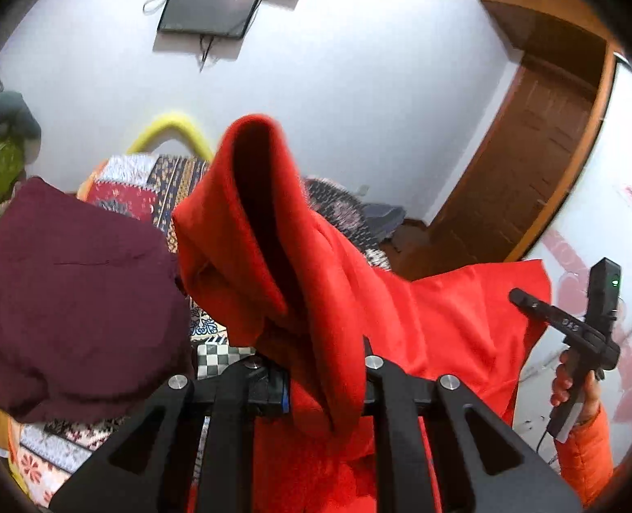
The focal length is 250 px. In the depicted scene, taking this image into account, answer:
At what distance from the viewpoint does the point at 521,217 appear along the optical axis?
4.189 ft

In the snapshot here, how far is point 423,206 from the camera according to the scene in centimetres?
200.3

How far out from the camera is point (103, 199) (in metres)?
0.327

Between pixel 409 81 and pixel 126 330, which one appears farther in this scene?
pixel 409 81

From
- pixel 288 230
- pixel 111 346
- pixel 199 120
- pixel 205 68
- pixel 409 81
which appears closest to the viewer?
pixel 288 230

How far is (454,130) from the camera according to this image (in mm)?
1468

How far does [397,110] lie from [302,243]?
1535 mm

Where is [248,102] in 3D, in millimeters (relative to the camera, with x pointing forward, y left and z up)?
(979, 314, 715)

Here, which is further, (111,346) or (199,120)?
(199,120)

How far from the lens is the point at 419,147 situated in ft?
4.917

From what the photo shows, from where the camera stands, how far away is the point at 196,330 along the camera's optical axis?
30.8 centimetres

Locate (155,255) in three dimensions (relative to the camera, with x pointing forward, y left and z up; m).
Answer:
(0.212, 0.159, 0.000)

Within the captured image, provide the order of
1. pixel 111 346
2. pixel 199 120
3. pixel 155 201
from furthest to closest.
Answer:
pixel 199 120, pixel 155 201, pixel 111 346

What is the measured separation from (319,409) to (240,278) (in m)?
0.049

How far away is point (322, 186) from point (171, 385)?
67.1 centimetres

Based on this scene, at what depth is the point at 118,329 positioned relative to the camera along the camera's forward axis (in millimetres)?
150

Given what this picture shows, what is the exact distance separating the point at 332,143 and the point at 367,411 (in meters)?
1.414

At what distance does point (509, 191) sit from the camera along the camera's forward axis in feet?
4.416

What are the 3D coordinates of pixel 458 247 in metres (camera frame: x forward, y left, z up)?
(1.782, -1.144, 0.072)

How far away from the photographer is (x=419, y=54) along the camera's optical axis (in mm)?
970

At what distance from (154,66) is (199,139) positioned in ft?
1.479

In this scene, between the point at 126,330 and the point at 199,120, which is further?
the point at 199,120

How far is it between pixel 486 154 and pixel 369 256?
64.65 inches
